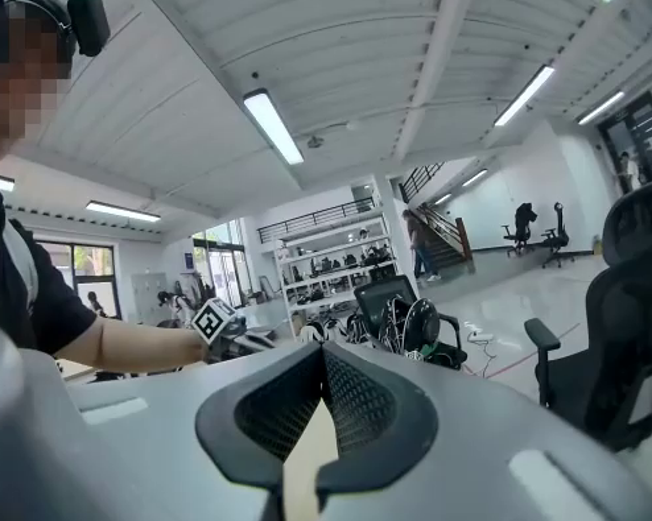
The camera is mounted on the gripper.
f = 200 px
- Can you tell how much farther the camera is from point (246, 191) than from point (462, 98)?
- Roughly 1.52 meters.
- Depth to point (228, 214), please.
- Roughly 3.84 meters.
- From the camera, how far is point (403, 104)?
- Roughly 2.01 meters.
- Please report the distance between the lens and point (248, 160).
- Roughly 2.45 meters.
- Is distance camera to point (222, 281) smaller than 6 meters? True or false?
- True.
